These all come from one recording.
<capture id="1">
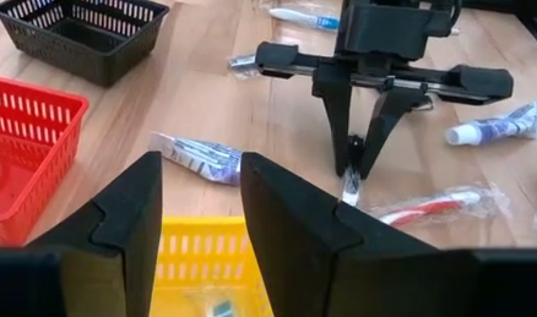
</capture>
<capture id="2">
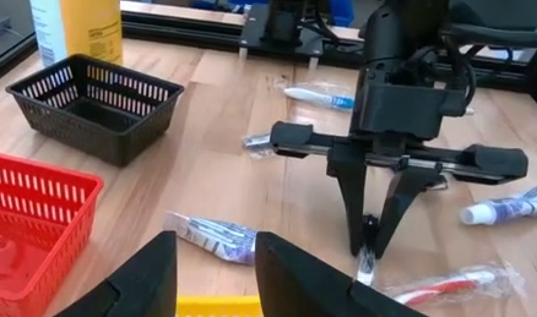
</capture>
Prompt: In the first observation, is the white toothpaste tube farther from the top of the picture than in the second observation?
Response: No.

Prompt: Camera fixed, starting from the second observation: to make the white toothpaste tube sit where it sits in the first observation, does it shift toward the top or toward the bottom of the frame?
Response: Toward the top.

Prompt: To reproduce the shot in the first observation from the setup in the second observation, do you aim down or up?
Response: Down.

